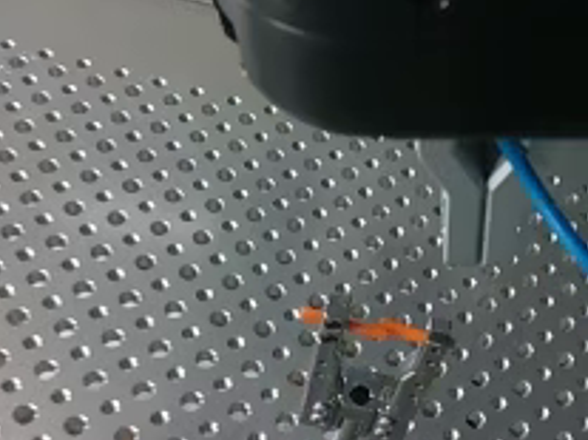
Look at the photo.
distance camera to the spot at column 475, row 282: 41.7 cm
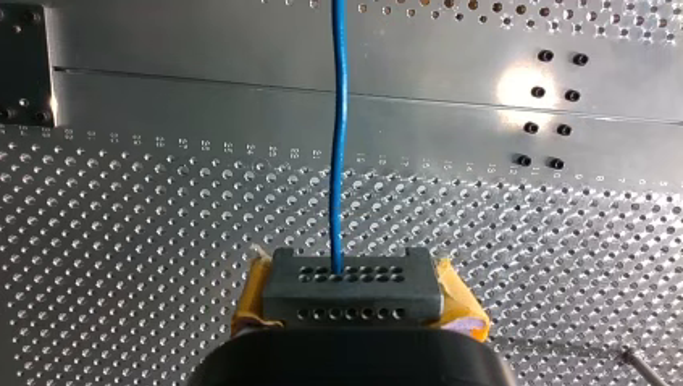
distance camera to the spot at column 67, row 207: 45.4 cm
